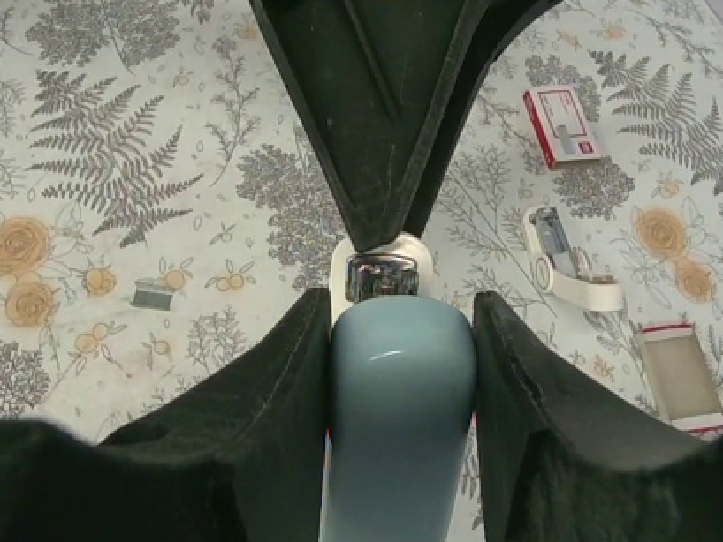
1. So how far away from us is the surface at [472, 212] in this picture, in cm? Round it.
around 47 centimetres
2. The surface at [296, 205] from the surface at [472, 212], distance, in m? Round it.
around 0.12 metres
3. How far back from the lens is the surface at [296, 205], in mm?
around 464 millimetres
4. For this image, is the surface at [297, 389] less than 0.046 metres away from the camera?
nope
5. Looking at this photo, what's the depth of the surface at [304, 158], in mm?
around 480 millimetres
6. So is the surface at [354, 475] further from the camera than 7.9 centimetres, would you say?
yep
